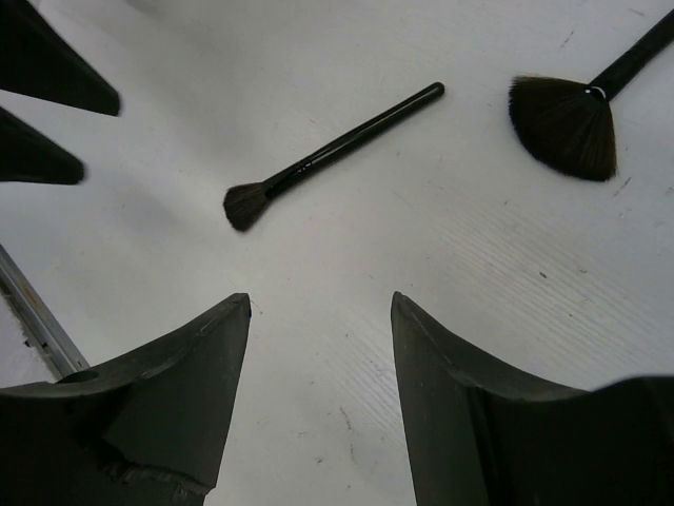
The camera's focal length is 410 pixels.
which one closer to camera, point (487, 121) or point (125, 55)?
point (487, 121)
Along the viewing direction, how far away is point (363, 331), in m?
0.290
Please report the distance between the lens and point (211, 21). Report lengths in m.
0.378
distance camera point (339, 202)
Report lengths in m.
0.309
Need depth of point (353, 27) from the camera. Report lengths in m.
0.323
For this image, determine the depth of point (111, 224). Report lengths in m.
0.394
